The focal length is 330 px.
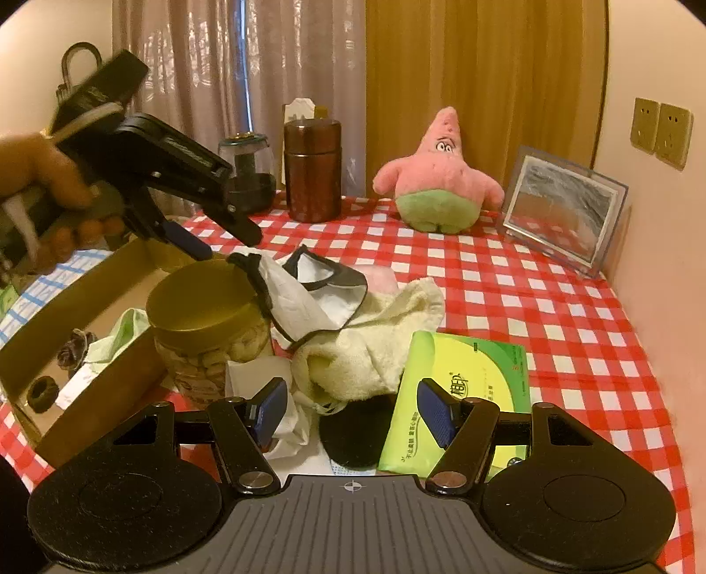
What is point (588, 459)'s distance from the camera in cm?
5.8

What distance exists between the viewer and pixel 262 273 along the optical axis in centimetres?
25.3

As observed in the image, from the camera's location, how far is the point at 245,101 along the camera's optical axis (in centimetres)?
140.3

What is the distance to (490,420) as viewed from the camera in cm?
8.5

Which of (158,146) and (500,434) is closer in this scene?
(500,434)

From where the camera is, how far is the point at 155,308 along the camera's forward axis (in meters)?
0.213

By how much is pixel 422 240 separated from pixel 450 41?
0.411 metres

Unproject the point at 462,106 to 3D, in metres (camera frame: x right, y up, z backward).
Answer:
(0.219, 0.392, -0.544)

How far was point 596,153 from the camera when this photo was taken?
505mm

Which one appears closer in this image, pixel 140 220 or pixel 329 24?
pixel 140 220

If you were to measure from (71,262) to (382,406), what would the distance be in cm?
157.0

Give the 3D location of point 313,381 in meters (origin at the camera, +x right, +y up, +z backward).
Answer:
(-0.034, -0.068, -0.283)

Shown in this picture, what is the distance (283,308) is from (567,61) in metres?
0.696

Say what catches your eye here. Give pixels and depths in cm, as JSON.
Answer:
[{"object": "cream towel", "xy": [375, 335], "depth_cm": 31.4}, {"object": "gold-lidded jar", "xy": [207, 309], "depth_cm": 21.4}]

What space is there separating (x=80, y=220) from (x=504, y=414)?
26.9 centimetres

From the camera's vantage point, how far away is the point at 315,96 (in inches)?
52.23

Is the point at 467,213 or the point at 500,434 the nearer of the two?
the point at 500,434

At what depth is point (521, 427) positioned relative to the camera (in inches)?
3.37
